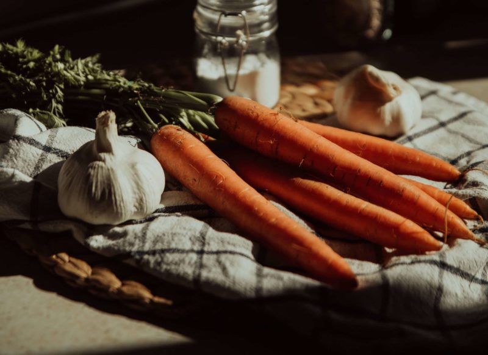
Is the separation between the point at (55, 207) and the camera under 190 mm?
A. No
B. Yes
A
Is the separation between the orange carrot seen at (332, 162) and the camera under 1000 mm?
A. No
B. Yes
B
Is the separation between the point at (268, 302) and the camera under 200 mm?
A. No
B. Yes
A
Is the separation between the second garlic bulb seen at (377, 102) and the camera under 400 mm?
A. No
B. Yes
A
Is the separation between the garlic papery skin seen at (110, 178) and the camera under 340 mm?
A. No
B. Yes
A
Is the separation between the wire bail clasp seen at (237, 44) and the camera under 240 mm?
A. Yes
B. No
B
